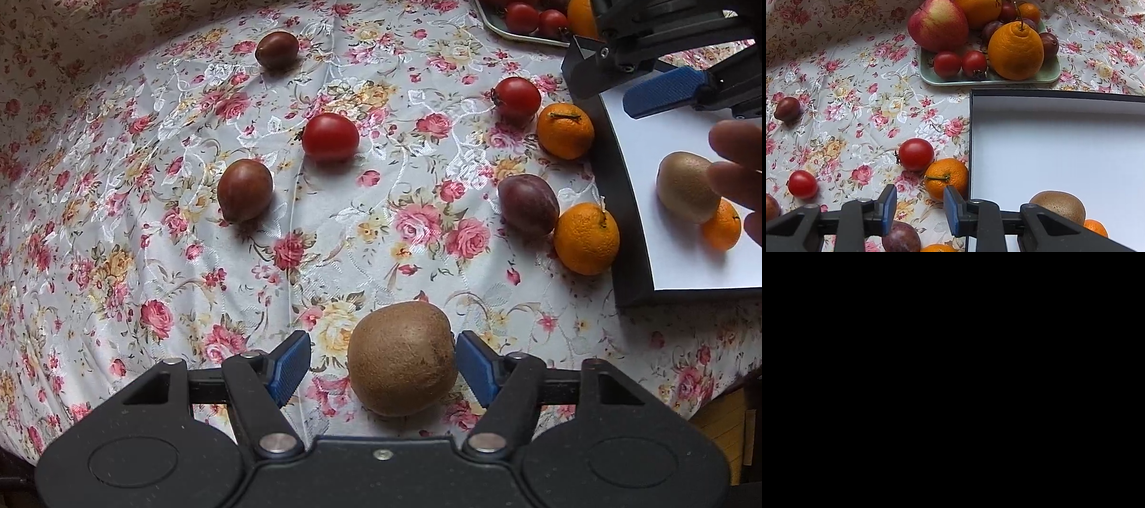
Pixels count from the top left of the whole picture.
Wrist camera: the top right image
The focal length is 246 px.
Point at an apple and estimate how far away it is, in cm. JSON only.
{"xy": [937, 23], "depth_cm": 26.8}
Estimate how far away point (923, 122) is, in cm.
28.6
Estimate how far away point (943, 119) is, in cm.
28.5
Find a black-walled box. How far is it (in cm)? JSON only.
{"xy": [1063, 103], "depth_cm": 24.2}
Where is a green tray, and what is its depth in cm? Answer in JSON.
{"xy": [1051, 72], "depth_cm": 28.2}
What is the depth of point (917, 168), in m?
0.246
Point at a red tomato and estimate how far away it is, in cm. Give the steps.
Position in the image: (916, 154)
Edge pixels: (903, 168), (927, 141)
Span in the image = √((927 - 903)² + (168 - 141)²) = 36 px
Physical span ≈ 3.7 cm
Distance = focal length · physical span / span in the image = 246 · 3.7 / 36 = 25.3 cm
